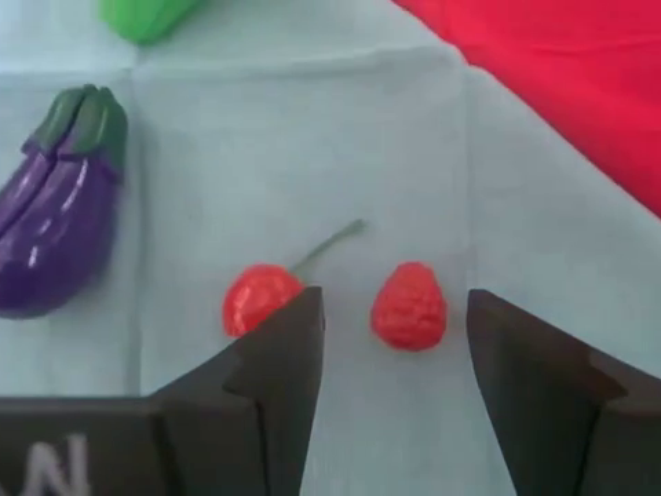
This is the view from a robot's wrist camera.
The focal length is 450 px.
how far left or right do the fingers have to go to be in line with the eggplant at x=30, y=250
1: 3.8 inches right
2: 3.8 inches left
2
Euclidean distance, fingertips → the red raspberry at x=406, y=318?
0.9 inches
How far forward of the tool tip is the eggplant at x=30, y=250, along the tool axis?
0.6 inches
